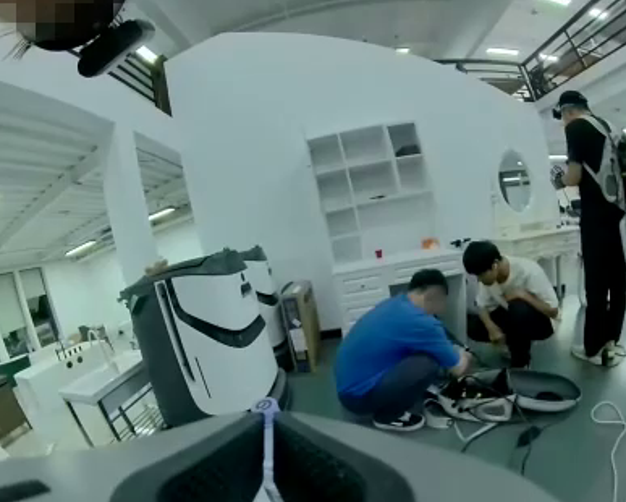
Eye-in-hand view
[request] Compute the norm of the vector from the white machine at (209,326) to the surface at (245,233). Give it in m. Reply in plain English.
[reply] Around 1.46 metres, point to point.
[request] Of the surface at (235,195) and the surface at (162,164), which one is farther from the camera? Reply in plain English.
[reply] The surface at (162,164) is more distant.
